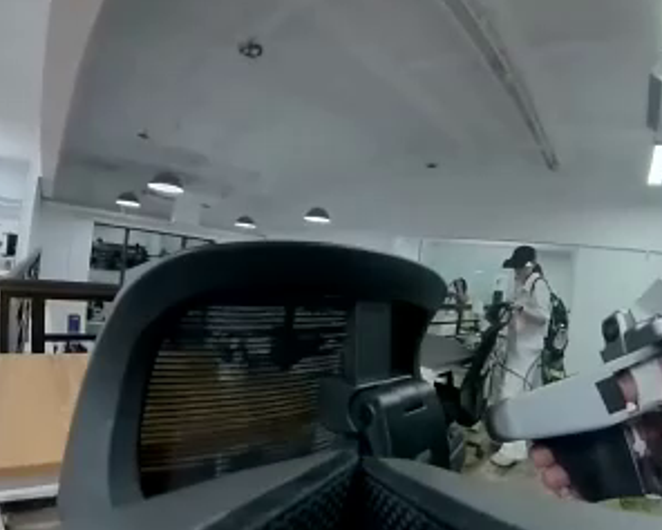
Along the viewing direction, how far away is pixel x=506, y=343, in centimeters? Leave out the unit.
223.4
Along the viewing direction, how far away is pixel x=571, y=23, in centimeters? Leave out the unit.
211.6
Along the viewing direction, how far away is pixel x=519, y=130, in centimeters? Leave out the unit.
421.3
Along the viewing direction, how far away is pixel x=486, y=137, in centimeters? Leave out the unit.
464.2
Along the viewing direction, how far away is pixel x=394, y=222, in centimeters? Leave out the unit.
629.9
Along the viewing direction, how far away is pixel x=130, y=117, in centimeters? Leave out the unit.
469.7
